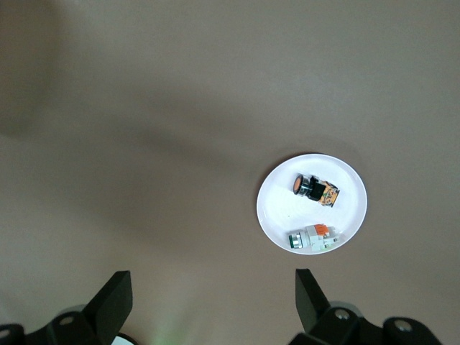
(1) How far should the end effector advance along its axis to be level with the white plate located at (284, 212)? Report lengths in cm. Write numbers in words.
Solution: Thirty-three centimetres.
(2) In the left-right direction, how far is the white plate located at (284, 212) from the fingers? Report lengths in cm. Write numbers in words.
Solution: Eleven centimetres to the right.
